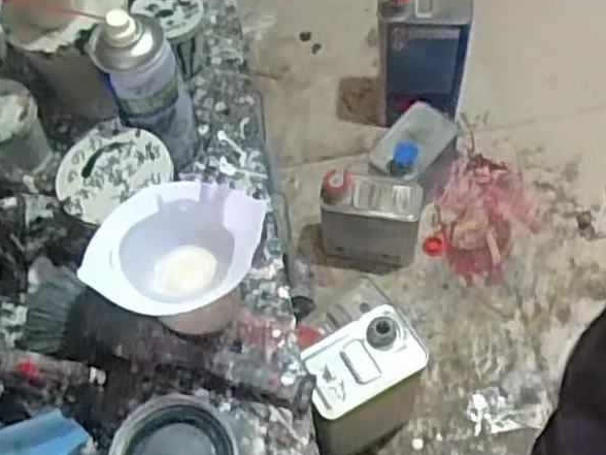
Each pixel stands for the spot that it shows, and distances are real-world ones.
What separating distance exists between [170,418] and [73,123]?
329 mm

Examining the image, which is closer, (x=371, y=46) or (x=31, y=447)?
(x=31, y=447)

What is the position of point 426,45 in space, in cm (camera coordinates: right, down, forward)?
(20.5, -30.1, 126.0)

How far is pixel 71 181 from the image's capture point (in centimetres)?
61.8

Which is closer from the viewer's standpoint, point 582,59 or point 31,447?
point 31,447

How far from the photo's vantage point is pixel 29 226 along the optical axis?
0.713 metres

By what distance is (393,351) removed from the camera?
40.10 inches

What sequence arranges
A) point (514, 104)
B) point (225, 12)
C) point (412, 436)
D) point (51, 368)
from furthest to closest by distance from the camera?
point (514, 104) > point (412, 436) > point (225, 12) > point (51, 368)

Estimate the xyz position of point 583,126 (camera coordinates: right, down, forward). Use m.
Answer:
(0.536, -0.193, 1.450)

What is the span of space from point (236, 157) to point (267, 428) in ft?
0.845

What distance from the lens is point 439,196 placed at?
55.68 inches

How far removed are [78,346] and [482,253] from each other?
0.913 meters

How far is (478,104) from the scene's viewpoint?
1.471m

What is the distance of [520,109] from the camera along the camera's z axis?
57.67 inches

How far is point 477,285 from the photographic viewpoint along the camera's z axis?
4.439ft

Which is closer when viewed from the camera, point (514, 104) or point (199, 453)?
point (199, 453)

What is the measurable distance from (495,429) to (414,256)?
335 millimetres

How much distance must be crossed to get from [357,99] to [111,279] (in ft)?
3.380

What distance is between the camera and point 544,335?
129.9cm

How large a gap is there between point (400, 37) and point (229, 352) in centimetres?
76.5

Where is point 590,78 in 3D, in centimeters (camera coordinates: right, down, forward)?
(55.9, -28.9, 147.7)

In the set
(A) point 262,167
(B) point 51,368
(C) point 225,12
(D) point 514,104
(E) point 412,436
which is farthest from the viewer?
(D) point 514,104

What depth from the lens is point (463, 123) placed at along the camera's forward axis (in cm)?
147.8
